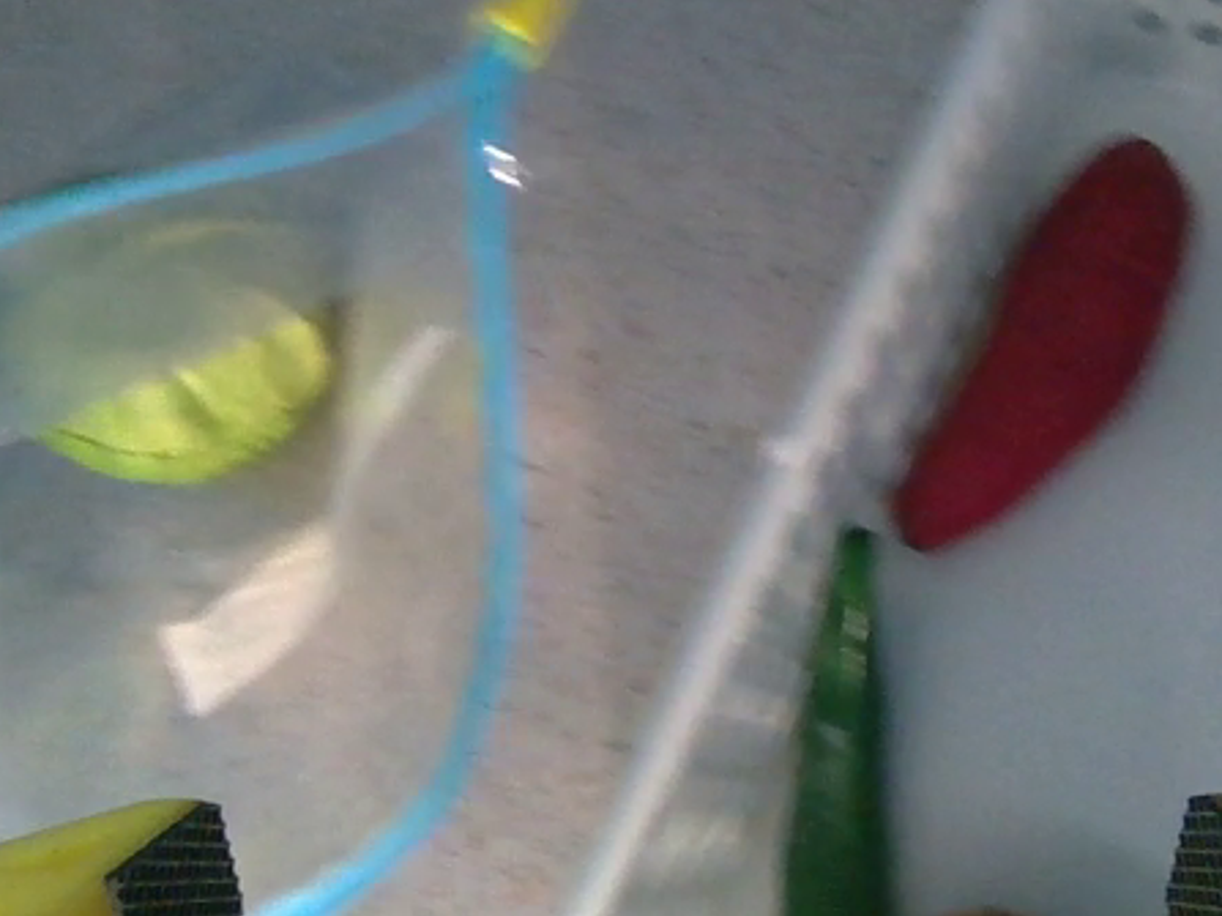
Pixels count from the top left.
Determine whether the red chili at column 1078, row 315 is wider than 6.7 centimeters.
no
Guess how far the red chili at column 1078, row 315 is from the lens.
approx. 24.8 centimeters
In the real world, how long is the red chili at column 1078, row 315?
approx. 10.5 centimeters
